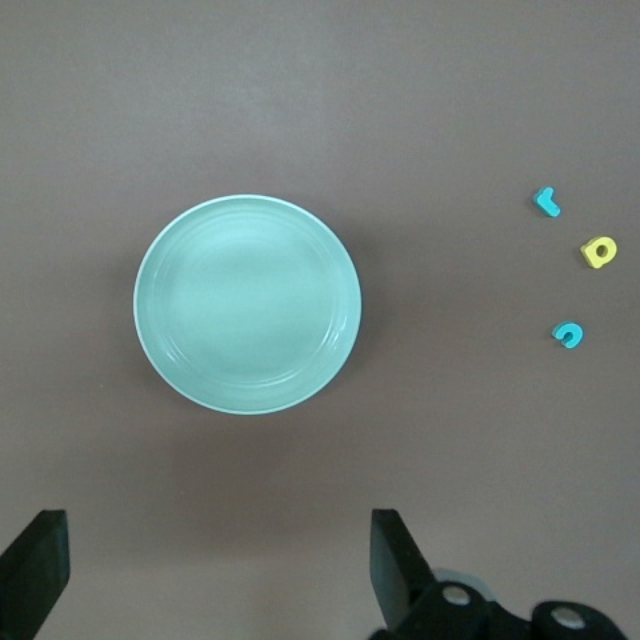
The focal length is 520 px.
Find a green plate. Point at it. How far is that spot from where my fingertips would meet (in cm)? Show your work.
Where the fingertips would meet: pixel (221, 521), depth: about 16.4 cm
Green plate: pixel (247, 299), depth: about 46.4 cm
Ahead = object depth - fingertip depth = 46.4 - 16.4 = 30.0 cm
Right of the fingertips: about 0.5 cm
Down from the fingertips: about -8.6 cm
Distance = sqrt(ahead^2 + right^2 + down^2) = sqrt(30.0^2 + 0.5^2 + (-8.6)^2) = 31.2 cm
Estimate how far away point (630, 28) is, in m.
0.409
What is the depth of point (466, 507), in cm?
53.6
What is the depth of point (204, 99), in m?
0.421
